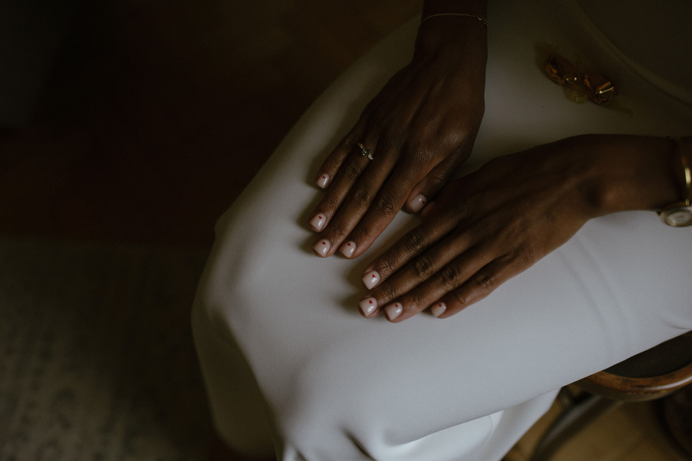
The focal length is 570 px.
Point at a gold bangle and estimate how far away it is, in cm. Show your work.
Pixel: (473, 16)
Opposite edges: (421, 19), (487, 20)
Span in the image = √((487 - 421)² + (20 - 19)²) = 66 px
True span ≈ 5.2 cm
Distance = focal length × true span / span in the image = 570 × 5.2 / 66 = 44.9 cm
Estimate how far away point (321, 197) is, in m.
0.419
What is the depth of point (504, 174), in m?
0.391
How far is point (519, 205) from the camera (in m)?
0.381
